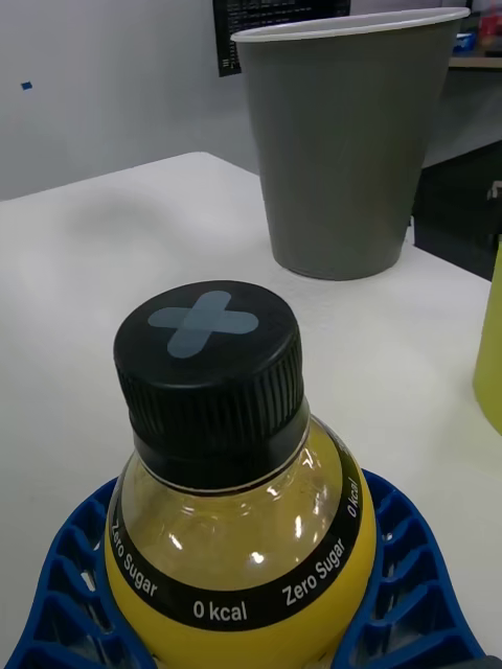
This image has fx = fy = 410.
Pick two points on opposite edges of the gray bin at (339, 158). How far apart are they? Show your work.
Actual size: about 28.7 cm
Edges: (348, 16), (379, 272)
Size in pixels = sqrt((379 - 348)^2 + (272 - 16)^2) = 258 px
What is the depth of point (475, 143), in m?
2.890
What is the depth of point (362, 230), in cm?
41.9
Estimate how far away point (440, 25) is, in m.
0.307
